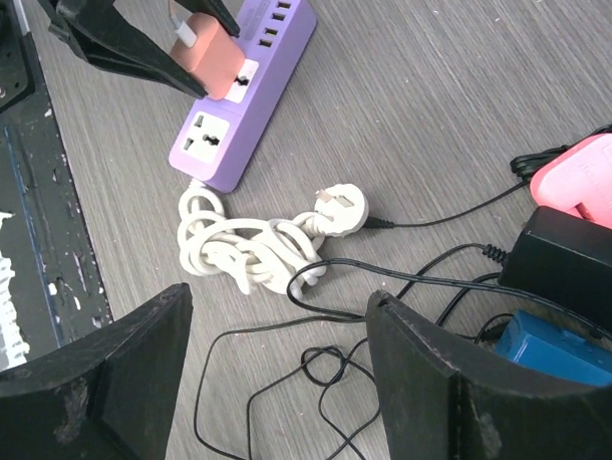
**fingertips short of the blue socket block located at (540, 346) after moving the gripper 0.03 metres forward?
[1] No
[2] Yes**
1

**Could the fingertips reach the black adapter only by traveling more than 0.1 metres in a straight line?
[1] Yes
[2] No**
1

**To narrow the gripper's gap from the blue socket block located at (540, 346), is a move to the left or to the right needed?
[1] left
[2] right**
2

**If someone slid the blue socket block located at (540, 346) over to the black adapter, would it travel up or down in the frame?
[1] down
[2] up**
2

